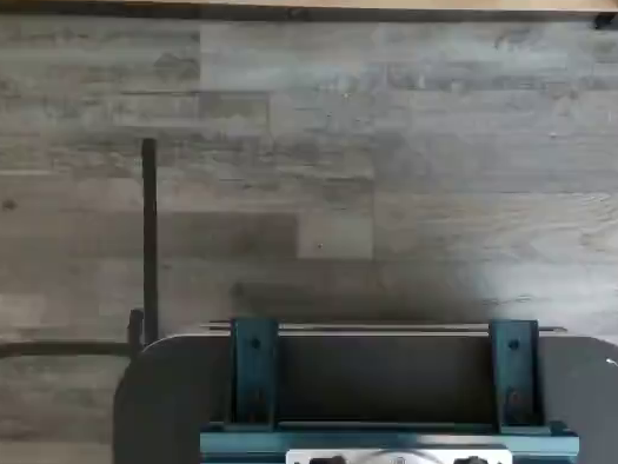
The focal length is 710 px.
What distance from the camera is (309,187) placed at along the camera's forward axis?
3.261 feet

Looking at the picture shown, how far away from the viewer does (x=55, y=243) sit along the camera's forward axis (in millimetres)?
1015

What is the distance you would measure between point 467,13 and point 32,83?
2.011ft

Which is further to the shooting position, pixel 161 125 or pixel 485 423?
pixel 161 125

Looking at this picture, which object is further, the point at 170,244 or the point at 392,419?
the point at 170,244

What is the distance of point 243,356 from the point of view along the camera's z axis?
0.65 m

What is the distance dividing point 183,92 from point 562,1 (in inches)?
20.54

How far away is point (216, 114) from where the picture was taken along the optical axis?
1.00 meters

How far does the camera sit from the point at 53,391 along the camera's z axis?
1014 mm

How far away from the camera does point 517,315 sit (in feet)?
3.19

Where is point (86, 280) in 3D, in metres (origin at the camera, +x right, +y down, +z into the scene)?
(-0.312, 0.068, 1.011)

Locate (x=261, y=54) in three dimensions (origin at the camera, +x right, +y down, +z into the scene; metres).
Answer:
(-0.066, -0.249, 1.002)

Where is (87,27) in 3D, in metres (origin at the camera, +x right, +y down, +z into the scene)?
(-0.311, -0.287, 1.016)

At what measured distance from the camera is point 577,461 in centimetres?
64.3

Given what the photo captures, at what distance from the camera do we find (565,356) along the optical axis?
64.9 cm

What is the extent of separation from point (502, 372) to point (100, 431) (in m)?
0.62

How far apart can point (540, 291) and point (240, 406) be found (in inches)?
20.12

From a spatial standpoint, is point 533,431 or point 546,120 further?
point 546,120

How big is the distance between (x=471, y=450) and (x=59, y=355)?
0.66 m

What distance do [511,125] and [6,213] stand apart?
718mm

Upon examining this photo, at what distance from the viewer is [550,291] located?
973 mm

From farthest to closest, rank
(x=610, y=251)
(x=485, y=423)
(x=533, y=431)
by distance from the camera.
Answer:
(x=610, y=251) → (x=485, y=423) → (x=533, y=431)

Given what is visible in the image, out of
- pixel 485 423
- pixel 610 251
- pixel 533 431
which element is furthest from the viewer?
pixel 610 251
